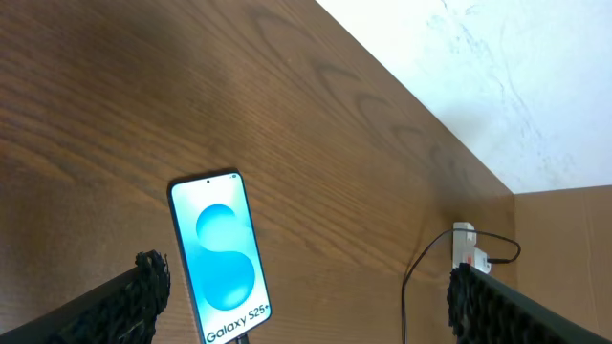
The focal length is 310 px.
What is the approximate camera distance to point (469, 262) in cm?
60.1

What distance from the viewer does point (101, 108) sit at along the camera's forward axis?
9.94 inches

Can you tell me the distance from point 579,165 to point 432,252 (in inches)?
20.13

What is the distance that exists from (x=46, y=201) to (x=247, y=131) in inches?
7.29

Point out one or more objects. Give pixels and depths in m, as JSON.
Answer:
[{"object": "brown cardboard-like panel", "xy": [574, 220], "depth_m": 0.858}]

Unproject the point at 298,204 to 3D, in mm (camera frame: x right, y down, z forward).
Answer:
(-12, 40, 381)

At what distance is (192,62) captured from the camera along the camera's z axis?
312 millimetres

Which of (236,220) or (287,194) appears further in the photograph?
(287,194)

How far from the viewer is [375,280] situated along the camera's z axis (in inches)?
18.13

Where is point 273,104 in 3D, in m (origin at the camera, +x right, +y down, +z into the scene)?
(-0.043, -0.082, 0.375)

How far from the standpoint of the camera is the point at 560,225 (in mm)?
877

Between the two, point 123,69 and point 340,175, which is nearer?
point 123,69

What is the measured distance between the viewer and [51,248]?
21.9cm

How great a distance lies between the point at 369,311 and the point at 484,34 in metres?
0.445

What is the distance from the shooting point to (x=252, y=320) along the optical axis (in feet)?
1.010

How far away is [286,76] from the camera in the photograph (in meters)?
0.396

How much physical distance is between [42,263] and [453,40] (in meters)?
0.563

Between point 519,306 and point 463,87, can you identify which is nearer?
point 519,306
